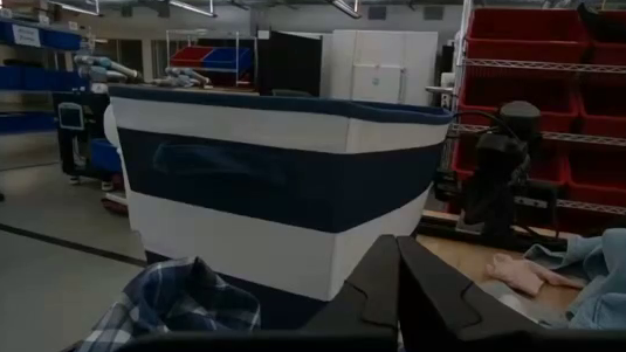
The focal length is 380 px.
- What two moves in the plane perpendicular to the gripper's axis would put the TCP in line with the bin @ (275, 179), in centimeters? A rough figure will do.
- It's 8 cm left and 3 cm down in the gripper's frame.
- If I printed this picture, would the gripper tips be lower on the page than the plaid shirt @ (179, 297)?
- No.
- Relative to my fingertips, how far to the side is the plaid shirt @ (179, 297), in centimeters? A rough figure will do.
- 10 cm left, approximately.
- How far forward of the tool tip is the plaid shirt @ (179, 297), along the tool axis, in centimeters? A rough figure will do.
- Looks like 6 cm.
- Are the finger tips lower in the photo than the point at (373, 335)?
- No.
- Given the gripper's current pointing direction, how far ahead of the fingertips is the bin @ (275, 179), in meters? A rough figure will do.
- 0.17 m.
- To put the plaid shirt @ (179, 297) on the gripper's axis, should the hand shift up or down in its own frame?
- Move the gripper down.
